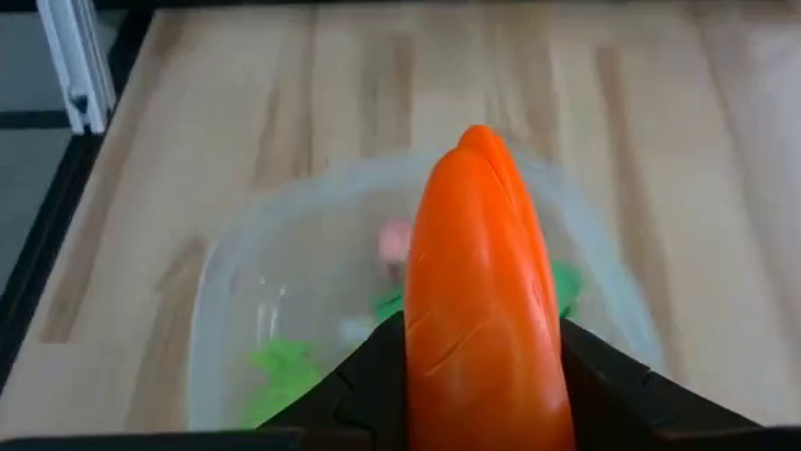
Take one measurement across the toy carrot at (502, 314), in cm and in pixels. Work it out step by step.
Physical span ≈ 2.7 cm
Opposite edges: (405, 319), (555, 312)
Span in pixels = √((555 − 405)² + (319 − 312)²) = 150 px
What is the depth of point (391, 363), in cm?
7.9
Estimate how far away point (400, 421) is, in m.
0.075
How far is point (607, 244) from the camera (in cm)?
23.6
